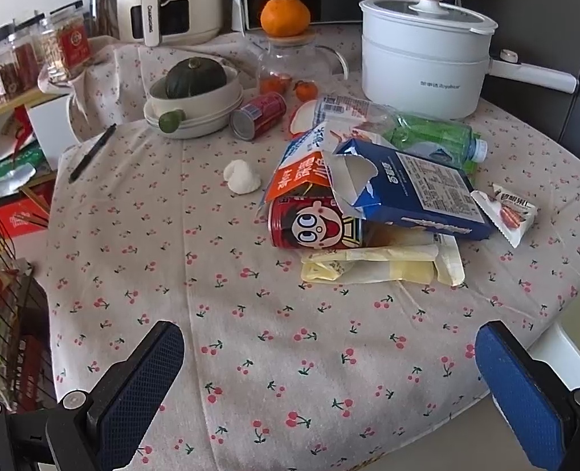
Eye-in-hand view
how far away is pixel (211, 230) from the camera in this shot
Give it in cm.
=> 38.9 cm
what is distance of pixel (497, 54) to the camera
Give it in cm.
=> 51.6 cm
distance from camera to pixel (499, 260) in cm?
=> 32.8 cm
Can you see whether pixel (150, 449) or pixel (125, 339) is farther from the camera?
=> pixel (125, 339)
Give me the range from the camera to pixel (393, 32). Give it in cm.
=> 44.7 cm
Tell me the distance from the camera to pixel (372, 345). Give it in cm.
=> 27.6 cm
Using depth, how far is pixel (150, 449) from pixel (125, 339) in cm?
=> 10.4 cm
